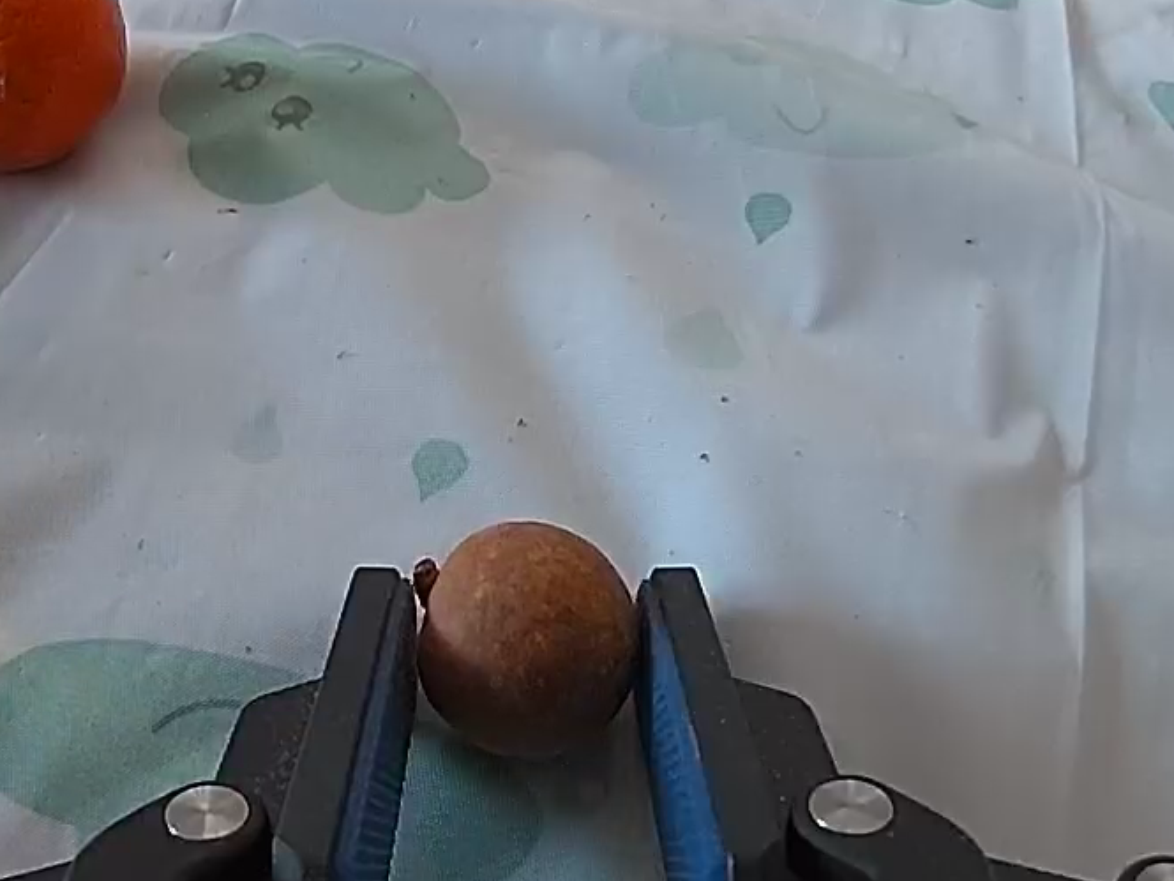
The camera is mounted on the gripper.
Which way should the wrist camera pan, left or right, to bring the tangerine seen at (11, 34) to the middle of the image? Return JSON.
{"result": "left"}
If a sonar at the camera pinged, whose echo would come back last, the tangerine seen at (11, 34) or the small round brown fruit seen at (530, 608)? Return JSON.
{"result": "the tangerine"}
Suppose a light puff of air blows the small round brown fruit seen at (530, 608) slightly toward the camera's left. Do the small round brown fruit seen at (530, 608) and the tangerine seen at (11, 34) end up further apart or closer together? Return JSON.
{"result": "closer together"}
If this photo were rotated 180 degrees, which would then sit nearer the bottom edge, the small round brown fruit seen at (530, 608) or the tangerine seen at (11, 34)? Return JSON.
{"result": "the tangerine"}
